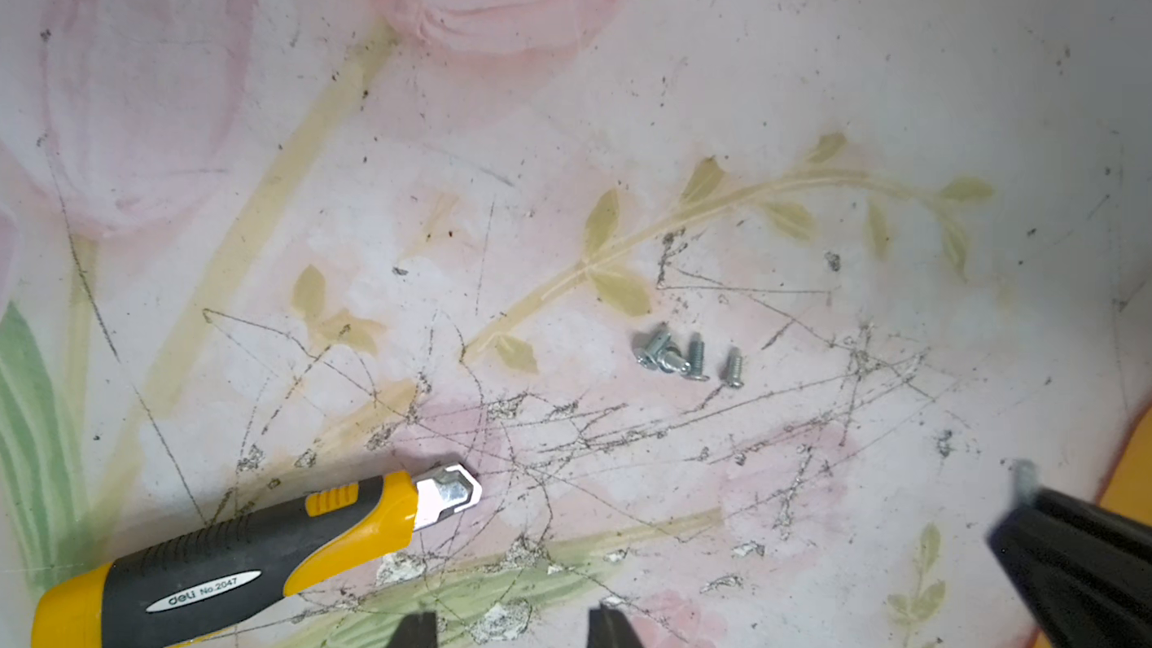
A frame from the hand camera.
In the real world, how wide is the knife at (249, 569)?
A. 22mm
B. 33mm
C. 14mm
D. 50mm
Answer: B
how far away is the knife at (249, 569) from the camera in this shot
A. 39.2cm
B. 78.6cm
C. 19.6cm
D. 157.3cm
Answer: C
